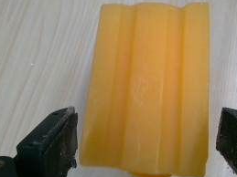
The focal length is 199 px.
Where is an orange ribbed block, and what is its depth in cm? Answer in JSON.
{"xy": [148, 87], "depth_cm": 11.3}
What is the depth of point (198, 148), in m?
0.104
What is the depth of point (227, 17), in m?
0.213
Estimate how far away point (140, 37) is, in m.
0.121
